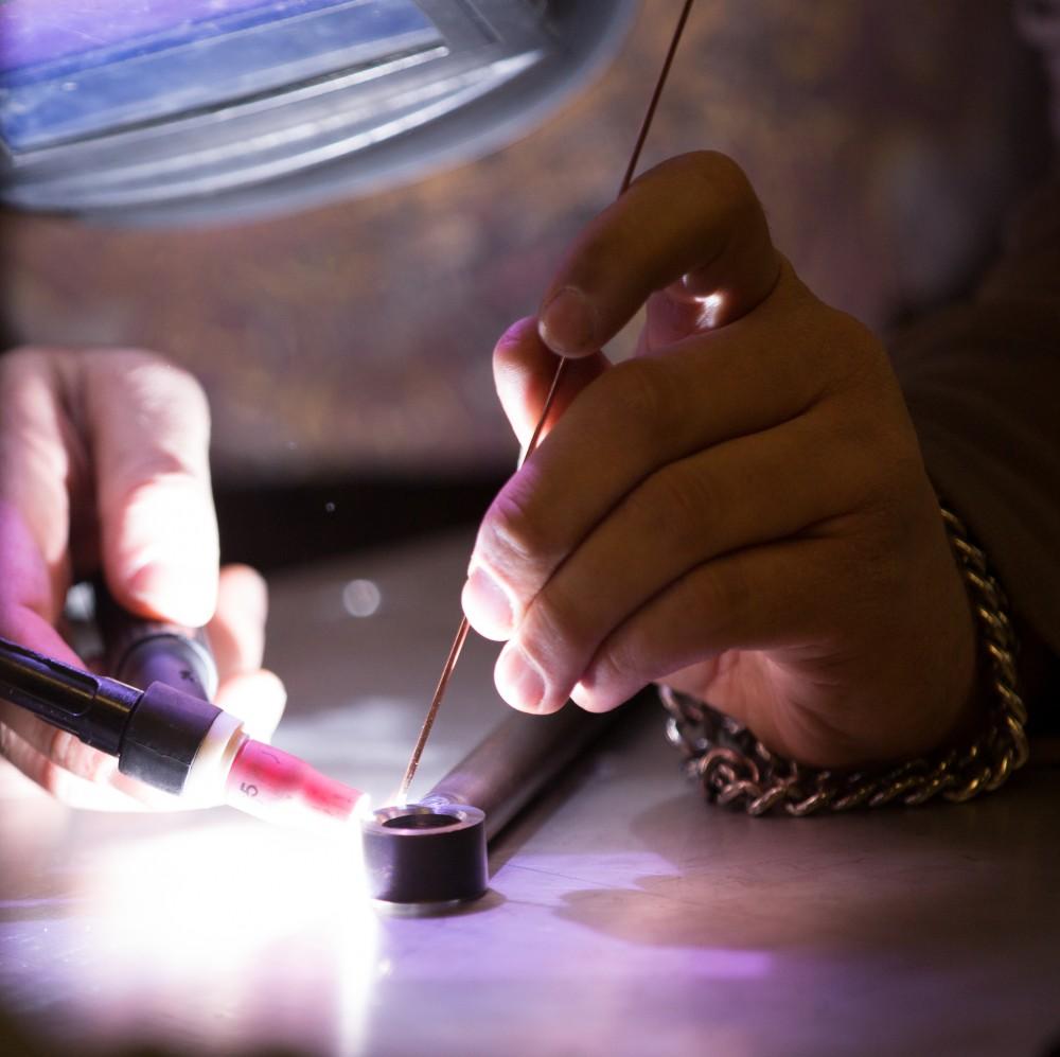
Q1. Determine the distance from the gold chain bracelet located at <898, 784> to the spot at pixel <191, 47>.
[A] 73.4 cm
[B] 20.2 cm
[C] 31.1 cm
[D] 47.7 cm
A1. B

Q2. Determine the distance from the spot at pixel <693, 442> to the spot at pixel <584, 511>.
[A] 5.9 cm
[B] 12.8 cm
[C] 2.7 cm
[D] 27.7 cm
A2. C

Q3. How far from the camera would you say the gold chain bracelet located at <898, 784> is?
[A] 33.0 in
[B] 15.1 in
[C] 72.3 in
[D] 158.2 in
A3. B

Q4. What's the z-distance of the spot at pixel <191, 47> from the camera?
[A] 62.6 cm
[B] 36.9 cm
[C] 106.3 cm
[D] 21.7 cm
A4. B

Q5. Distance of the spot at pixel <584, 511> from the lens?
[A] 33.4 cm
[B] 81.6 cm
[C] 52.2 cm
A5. A

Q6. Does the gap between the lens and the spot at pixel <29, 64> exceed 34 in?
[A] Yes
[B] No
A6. B

